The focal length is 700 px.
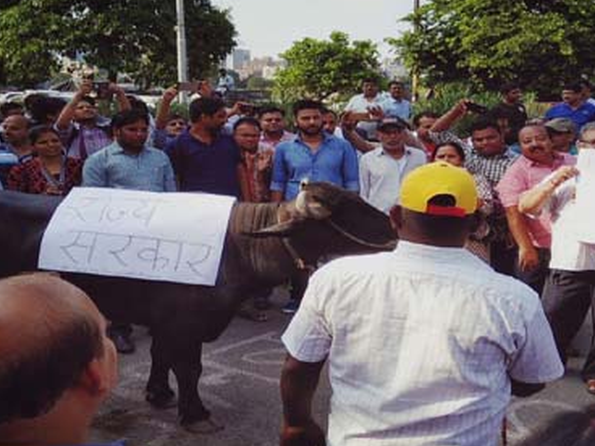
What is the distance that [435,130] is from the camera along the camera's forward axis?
7.22m

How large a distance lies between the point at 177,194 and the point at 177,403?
1.43 m

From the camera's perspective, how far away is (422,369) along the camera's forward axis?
6.60ft

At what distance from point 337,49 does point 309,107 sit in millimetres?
43991

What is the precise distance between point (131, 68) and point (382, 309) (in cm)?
2547

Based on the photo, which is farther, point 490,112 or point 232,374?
point 490,112

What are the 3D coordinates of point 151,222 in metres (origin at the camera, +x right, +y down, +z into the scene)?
(-0.90, -0.01, 4.37)

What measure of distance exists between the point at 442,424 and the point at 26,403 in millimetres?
1218

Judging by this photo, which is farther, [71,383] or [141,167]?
[141,167]

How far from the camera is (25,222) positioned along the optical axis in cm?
482

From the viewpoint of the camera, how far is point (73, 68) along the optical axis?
94.5ft

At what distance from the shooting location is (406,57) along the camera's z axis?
1300 inches

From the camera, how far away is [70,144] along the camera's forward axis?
705 centimetres

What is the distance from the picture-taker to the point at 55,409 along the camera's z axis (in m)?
1.24

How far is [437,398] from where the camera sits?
2010 millimetres

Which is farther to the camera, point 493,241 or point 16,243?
point 493,241

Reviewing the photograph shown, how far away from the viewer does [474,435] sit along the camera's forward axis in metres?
2.02

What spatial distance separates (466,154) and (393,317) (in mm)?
4470

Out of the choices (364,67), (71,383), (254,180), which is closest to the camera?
(71,383)

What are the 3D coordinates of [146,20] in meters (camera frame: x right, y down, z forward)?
(-5.46, -7.35, 25.58)

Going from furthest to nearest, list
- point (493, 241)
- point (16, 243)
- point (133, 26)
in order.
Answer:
1. point (133, 26)
2. point (493, 241)
3. point (16, 243)

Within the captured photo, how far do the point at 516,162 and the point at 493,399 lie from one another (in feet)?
11.5

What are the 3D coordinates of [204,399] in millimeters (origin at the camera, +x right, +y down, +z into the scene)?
(-640, 1226, 4883)
